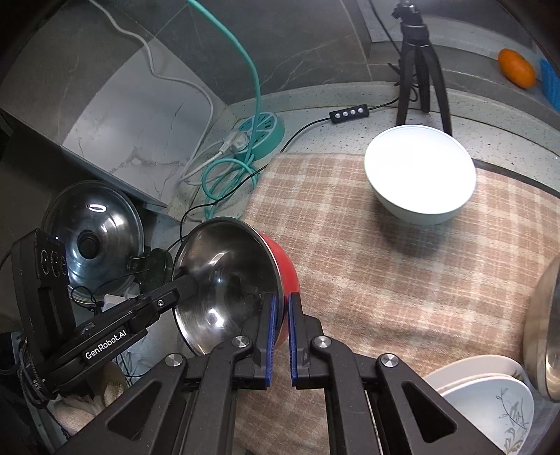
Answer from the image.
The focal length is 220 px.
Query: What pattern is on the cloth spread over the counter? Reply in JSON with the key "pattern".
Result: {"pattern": "checked"}
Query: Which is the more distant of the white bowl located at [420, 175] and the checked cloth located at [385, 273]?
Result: checked cloth
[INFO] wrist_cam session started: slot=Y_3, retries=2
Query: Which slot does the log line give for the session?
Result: The log line gives the slot as Y_3.
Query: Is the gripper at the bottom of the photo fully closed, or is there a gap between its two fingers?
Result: The gripper is partly open, with a gap between its two fingers.
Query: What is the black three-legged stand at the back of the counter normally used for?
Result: It is a tripod, normally used to hold a camera or similar device steady.
